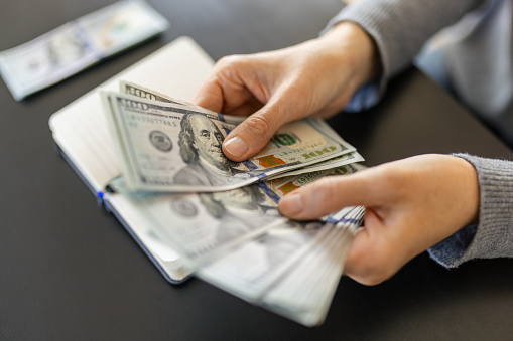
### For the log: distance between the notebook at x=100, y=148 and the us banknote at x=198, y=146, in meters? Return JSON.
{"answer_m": 0.088}

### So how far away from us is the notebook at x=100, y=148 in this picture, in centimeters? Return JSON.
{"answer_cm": 39.5}

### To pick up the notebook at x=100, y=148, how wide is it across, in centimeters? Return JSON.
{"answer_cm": 11.7}

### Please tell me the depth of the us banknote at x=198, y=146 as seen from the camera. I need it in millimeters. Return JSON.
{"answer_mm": 348}

